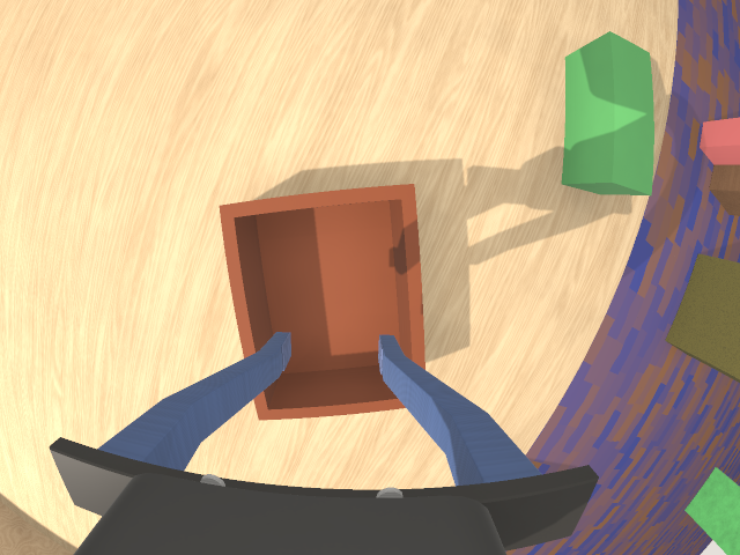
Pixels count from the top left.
Prompt: whats closer to the camera the bin at pixel (327, 293) or the point at (710, 312)
Reply in plain English.
Response: Comparing how far the bin at pixel (327, 293) and the point at (710, 312) are from the camera, the nearer is the bin at pixel (327, 293).

Prompt: whats closer to the camera the block at pixel (609, 118) or the point at (449, 352)
Reply in plain English.
Response: Comparing how far the block at pixel (609, 118) and the point at (449, 352) are from the camera, the nearer is the block at pixel (609, 118).

Prompt: whats closer to the camera the point at (223, 441) or the point at (623, 451)
Reply in plain English.
Response: Comparing how far the point at (223, 441) and the point at (623, 451) are from the camera, the nearer is the point at (223, 441).

Prompt: whats closer to the camera the point at (594, 363) or the point at (64, 401)
Reply in plain English.
Response: Comparing how far the point at (594, 363) and the point at (64, 401) are from the camera, the nearer is the point at (64, 401).

Prompt: Find the depth of the point at (539, 375). No need to be exact. Reply in plain English.
Response: The camera's distance to the point at (539, 375) comes out to 11 inches.

Prompt: Find the distance between the point at (539, 375) and the block at pixel (609, 118). No need to be exact. Reply in plain English.
Response: The estimated distance from the block at pixel (609, 118) to the point at (539, 375) is 8 inches.

Prompt: What is the direct line distance between the bin at pixel (327, 293) and the point at (710, 312)? No need to be exact. Reply in plain English.
Response: The distance of the bin at pixel (327, 293) from the point at (710, 312) is about 54 inches.

